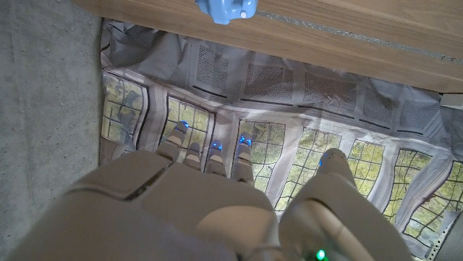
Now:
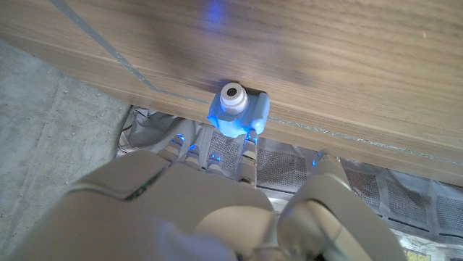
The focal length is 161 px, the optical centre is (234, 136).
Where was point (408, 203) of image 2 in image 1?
[379, 107]
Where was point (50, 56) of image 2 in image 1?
out of view
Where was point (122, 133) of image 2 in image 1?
[101, 53]
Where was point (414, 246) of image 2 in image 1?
[374, 140]
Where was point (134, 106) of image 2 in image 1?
[106, 19]
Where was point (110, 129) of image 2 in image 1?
[87, 48]
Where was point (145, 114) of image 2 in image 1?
[122, 29]
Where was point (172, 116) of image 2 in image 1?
[152, 30]
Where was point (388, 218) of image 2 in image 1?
[359, 119]
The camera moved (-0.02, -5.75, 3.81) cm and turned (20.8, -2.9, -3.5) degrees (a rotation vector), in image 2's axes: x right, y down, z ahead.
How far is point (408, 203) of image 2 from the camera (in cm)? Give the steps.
Same point in image 1: (379, 107)
Lens distortion: small, but non-square pixels can throw off triangulation
Estimated depth: about 55.5 cm
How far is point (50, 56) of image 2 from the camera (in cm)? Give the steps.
Same point in image 1: out of view, so can't triangulate
Estimated depth: about 28.8 cm
